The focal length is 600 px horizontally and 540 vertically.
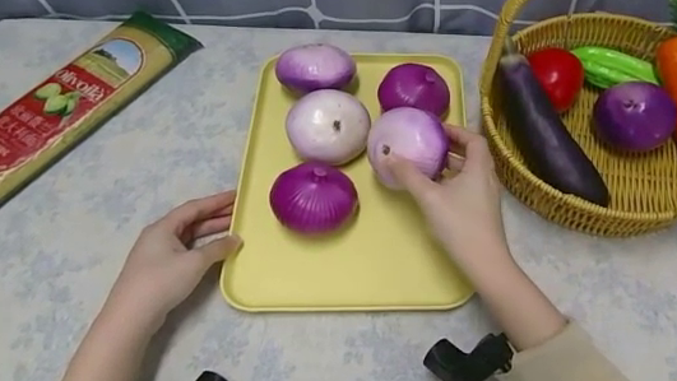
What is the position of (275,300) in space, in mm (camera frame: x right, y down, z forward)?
(-50, 99, 543)

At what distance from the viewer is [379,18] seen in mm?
685

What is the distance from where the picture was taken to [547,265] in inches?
20.95

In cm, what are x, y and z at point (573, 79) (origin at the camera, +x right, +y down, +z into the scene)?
(23.3, -12.0, 56.5)

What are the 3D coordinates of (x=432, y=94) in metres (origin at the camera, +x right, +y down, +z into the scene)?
(0.089, -0.101, 0.563)

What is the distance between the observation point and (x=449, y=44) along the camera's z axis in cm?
66.4

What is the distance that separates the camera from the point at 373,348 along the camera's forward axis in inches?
20.52

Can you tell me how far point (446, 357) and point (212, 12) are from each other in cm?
47.2

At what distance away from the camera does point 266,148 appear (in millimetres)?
610

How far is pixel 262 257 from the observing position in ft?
1.833

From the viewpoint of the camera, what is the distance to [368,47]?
0.673 meters

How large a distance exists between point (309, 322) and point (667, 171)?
36.9cm

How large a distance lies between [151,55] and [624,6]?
1.711 feet

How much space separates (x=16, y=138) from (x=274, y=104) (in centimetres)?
23.7

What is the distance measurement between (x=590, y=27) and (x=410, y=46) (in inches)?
7.97

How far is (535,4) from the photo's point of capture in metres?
0.614

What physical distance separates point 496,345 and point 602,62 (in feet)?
1.080

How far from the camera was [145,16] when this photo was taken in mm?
690
